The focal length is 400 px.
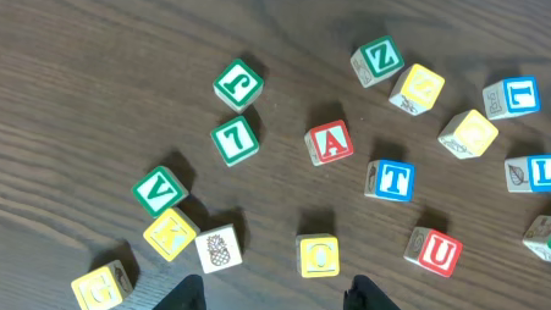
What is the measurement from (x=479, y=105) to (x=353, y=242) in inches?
6.80

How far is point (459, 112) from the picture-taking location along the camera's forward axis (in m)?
0.365

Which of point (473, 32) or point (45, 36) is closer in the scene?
point (45, 36)

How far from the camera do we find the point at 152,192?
0.306 meters

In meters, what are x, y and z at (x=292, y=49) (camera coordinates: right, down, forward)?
(0.015, -0.095, 0.358)

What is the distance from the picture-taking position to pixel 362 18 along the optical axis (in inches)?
14.41

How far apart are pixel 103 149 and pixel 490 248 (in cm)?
35.1

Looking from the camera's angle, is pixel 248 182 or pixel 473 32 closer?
pixel 248 182

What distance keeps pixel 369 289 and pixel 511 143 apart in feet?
1.141

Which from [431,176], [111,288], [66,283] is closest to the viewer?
[111,288]

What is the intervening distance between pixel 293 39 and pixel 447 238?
0.705 feet

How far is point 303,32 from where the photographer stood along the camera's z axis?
14.18 inches

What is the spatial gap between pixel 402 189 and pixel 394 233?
0.049 m

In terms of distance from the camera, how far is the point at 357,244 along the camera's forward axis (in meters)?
0.345

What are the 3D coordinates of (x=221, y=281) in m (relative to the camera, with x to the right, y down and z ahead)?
(-0.045, 0.106, 0.333)

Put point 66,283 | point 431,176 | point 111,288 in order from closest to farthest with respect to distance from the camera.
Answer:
point 111,288 < point 66,283 < point 431,176

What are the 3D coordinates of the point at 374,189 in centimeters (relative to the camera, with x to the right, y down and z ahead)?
(8.0, 2.8, 32.4)

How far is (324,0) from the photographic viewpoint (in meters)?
0.365

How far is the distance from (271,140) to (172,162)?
0.286 ft

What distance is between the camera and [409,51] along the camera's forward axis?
1.203ft

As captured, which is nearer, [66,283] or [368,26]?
[66,283]

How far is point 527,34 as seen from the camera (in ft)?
1.241

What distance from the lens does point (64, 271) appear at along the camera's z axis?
323mm
